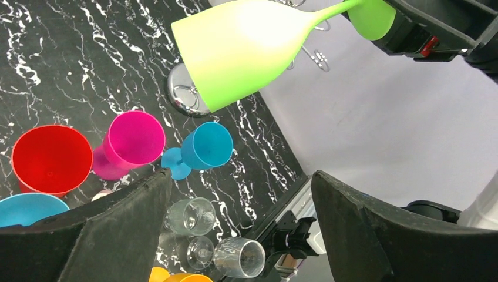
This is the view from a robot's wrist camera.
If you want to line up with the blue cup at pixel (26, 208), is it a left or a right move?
left

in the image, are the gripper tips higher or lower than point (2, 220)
higher

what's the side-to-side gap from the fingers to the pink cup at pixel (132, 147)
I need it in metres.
left 0.195

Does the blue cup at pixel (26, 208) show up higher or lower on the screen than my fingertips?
lower

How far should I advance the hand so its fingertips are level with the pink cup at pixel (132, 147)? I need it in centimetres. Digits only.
19.8

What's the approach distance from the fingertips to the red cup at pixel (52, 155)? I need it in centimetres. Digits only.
13.5

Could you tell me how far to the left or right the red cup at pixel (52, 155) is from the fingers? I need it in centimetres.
left 27.4

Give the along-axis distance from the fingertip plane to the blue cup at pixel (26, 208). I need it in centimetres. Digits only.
5.2

